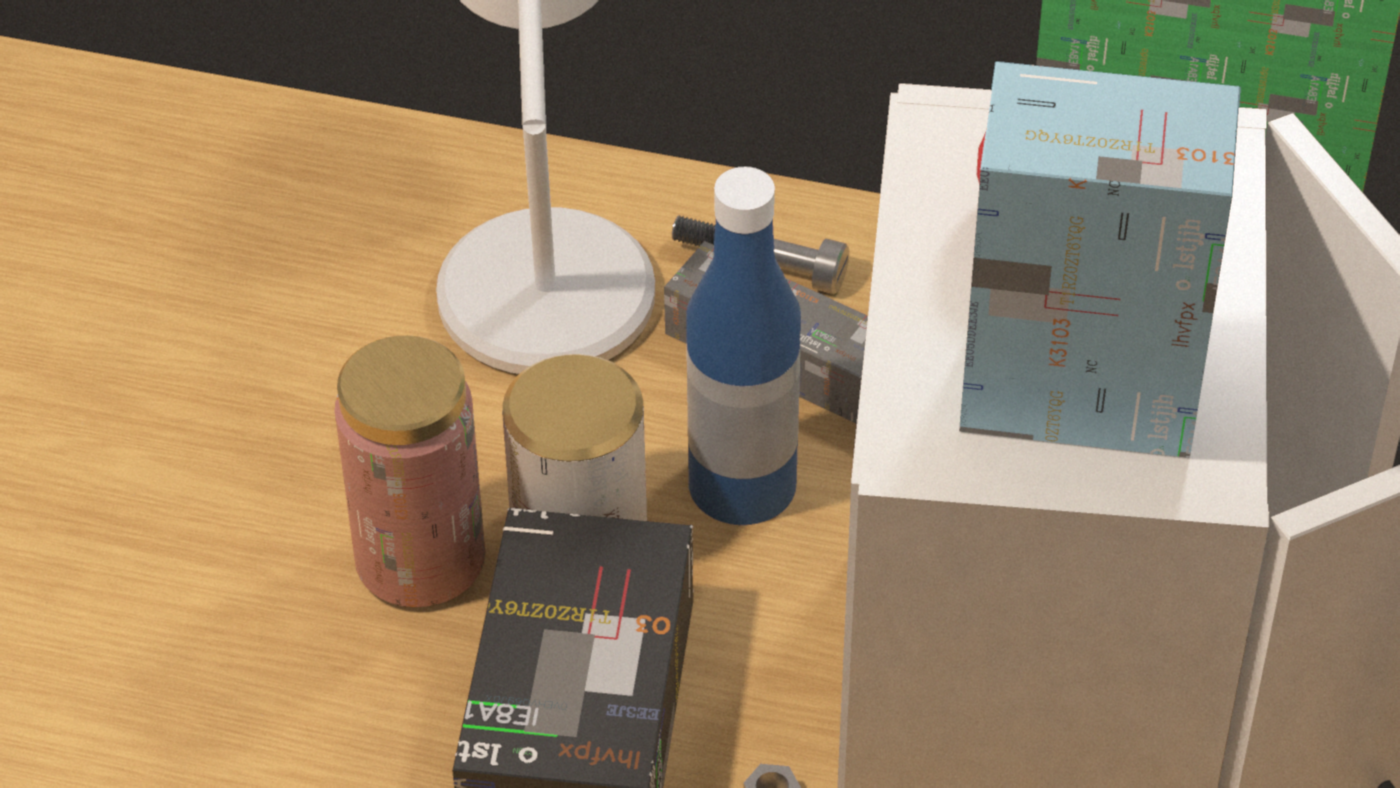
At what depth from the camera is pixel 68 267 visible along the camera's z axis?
194.2 centimetres

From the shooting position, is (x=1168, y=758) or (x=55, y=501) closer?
(x=1168, y=758)

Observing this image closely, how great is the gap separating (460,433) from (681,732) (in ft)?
0.640

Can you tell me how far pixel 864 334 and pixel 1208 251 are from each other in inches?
21.63

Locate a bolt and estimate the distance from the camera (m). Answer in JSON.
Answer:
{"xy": [787, 254], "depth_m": 1.917}

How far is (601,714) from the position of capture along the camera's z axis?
1645mm

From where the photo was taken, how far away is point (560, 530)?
1.723 meters

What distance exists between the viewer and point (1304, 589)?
1411 mm

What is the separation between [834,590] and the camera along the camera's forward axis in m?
1.781

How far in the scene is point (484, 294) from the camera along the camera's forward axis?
1902 mm

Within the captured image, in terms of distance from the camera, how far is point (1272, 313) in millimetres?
1602

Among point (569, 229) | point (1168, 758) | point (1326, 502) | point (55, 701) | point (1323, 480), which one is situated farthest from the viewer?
point (569, 229)

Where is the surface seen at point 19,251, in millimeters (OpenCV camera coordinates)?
(-401, -84, 1951)

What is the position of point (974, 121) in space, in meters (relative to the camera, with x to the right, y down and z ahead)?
(0.128, -0.127, 1.541)

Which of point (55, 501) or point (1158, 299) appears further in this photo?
point (55, 501)

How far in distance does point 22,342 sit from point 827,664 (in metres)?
0.513

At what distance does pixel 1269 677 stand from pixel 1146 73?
43.8 cm

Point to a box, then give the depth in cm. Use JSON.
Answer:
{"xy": [1097, 257], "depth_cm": 132.2}

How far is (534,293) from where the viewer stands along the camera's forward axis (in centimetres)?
190.2
